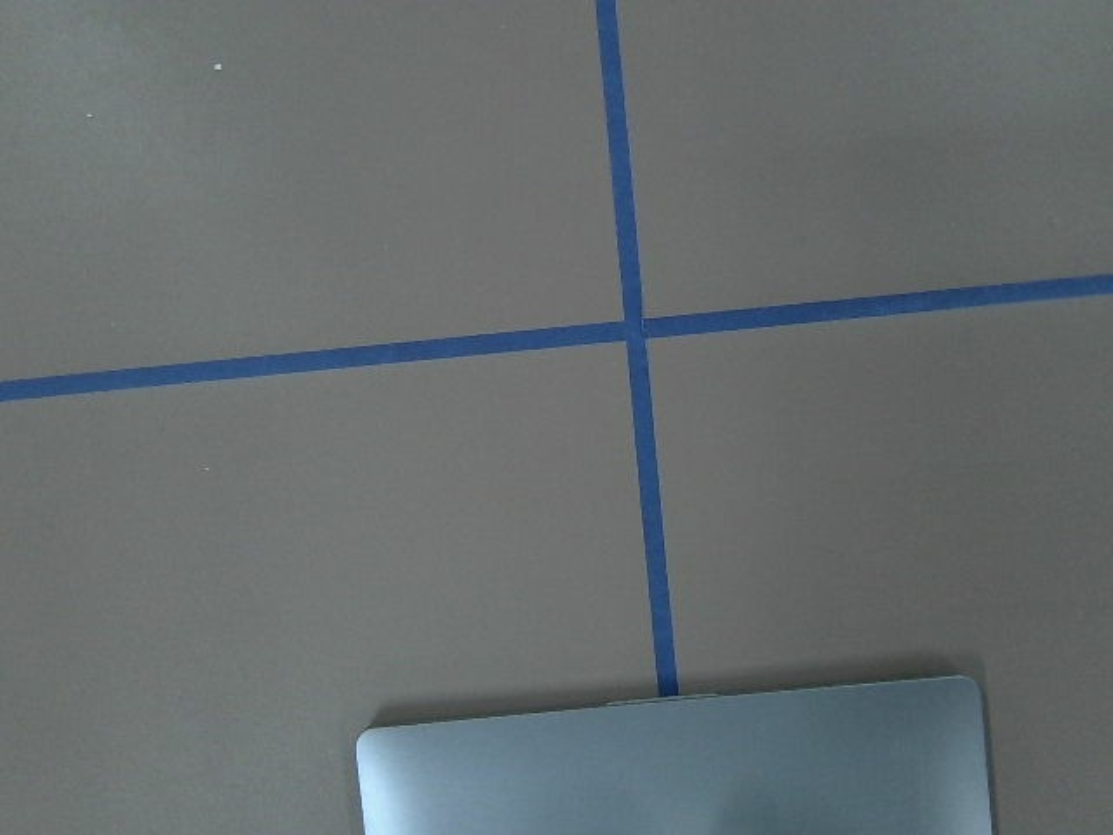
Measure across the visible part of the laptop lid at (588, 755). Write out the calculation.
Physical size: about 30.6 cm
Opposite edges: (357, 755), (985, 755)
Apparent size = 985 - 357 = 628 px
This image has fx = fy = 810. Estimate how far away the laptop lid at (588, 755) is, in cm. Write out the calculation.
Depth = focal length * physical size / apparent size = 810 * 30.6 / 628 = 39.5 cm
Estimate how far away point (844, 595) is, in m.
0.400
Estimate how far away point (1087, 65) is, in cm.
39.0
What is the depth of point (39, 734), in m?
0.415
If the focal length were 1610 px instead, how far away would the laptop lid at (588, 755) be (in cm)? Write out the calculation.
Depth = focal length * physical size / apparent size = 1610 * 30.6 / 628 = 78.4 cm
